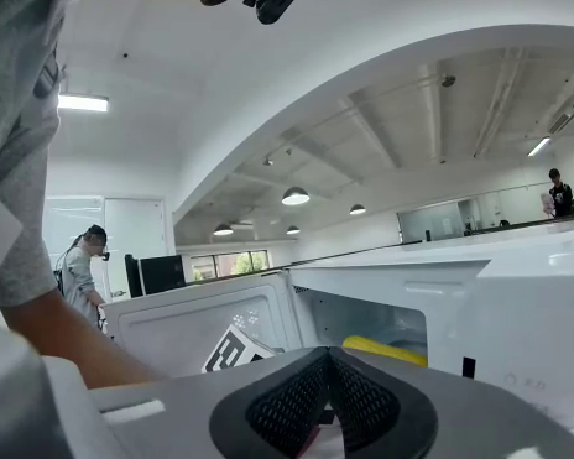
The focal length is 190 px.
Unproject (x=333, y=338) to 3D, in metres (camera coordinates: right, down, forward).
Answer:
(0.090, 0.229, 0.344)

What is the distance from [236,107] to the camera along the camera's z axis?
182.0cm

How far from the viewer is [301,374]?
74 mm

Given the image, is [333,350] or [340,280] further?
[340,280]

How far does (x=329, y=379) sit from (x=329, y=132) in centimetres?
411.6

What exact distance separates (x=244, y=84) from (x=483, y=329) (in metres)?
2.356

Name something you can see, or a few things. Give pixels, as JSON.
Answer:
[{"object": "corn", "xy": [385, 350]}]

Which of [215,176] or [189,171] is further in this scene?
[189,171]

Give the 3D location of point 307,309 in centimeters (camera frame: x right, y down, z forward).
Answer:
(3.5, 15.4, 33.8)

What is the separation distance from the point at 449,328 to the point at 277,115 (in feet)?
5.478

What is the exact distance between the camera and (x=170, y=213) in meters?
2.971

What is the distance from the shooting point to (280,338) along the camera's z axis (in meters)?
0.323

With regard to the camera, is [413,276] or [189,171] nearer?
[413,276]

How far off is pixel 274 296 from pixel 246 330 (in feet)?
0.270

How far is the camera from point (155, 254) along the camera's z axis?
272.9cm

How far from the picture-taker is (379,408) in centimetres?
5.0

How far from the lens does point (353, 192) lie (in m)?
5.601

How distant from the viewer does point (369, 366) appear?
69mm
